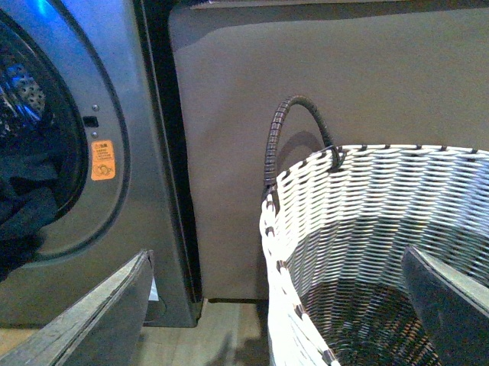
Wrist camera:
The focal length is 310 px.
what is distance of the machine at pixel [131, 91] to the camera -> Approx. 14.8 inches
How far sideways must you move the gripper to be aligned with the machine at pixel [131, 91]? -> 5.9 inches left
